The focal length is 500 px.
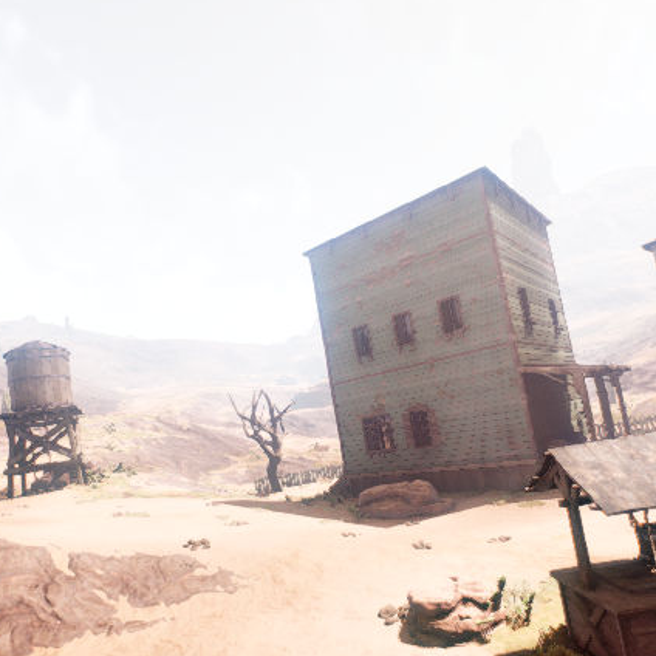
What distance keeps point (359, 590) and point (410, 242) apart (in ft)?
46.3

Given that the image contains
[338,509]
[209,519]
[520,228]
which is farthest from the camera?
[520,228]

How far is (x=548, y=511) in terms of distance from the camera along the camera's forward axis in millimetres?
12690

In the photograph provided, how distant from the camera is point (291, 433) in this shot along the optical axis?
201 ft

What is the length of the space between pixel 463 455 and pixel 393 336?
5.35 m

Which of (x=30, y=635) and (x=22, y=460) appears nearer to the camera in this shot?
(x=30, y=635)

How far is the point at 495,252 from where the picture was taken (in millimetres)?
17781

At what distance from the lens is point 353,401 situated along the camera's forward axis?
21.0 m

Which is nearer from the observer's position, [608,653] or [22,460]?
[608,653]

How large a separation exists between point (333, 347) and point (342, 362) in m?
0.86

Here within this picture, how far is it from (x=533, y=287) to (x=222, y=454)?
2944 centimetres

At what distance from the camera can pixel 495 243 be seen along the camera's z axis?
1787cm

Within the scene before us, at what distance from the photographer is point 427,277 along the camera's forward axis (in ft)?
63.4

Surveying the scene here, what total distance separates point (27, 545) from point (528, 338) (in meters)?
16.6

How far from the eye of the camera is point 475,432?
57.9 feet

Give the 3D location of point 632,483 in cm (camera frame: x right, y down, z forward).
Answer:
(305, 158, 493)

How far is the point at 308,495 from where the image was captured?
24.1 m

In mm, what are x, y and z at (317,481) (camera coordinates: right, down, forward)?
(-673, 9999, 30876)

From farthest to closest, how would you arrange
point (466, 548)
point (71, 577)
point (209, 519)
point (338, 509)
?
point (338, 509) → point (209, 519) → point (466, 548) → point (71, 577)

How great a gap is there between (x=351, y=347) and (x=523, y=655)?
16.0 m

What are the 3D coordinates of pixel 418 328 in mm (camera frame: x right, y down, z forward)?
(3463, 136, 19375)

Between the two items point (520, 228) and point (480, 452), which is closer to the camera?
point (480, 452)

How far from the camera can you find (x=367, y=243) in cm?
2114
